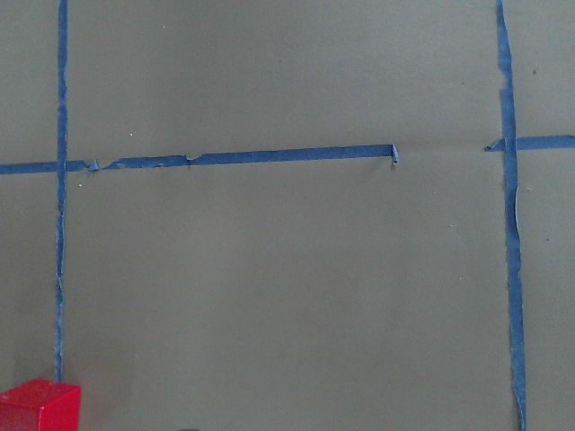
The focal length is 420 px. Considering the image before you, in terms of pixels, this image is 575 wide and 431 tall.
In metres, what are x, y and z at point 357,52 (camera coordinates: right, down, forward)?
(0.059, -0.138, 0.356)

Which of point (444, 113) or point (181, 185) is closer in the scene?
point (444, 113)

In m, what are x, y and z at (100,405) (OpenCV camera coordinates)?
(-0.169, 0.172, 0.371)

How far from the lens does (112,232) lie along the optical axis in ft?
1.248

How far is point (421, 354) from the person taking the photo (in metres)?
0.333

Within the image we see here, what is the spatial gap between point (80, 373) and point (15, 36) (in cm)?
33.2

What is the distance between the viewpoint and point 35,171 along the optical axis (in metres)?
0.396

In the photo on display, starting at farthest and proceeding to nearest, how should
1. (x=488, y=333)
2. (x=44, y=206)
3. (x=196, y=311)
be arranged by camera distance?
(x=44, y=206) → (x=196, y=311) → (x=488, y=333)

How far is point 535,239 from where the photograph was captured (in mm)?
325

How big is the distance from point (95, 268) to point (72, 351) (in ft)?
0.256

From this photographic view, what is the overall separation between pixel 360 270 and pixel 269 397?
132 mm

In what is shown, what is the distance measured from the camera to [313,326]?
34.8 centimetres

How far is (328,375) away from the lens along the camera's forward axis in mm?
343

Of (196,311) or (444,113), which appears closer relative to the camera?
(444,113)

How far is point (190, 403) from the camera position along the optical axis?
360 mm

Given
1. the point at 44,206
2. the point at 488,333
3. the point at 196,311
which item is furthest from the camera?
the point at 44,206

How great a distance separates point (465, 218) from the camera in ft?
1.097

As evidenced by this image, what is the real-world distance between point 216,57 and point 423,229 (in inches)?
9.27

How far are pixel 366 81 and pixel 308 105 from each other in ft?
0.172

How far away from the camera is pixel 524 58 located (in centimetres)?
33.5

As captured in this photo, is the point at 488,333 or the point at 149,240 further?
the point at 149,240

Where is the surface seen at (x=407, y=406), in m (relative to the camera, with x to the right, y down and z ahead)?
(0.095, 0.154, 0.332)

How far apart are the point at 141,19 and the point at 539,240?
1.300 feet
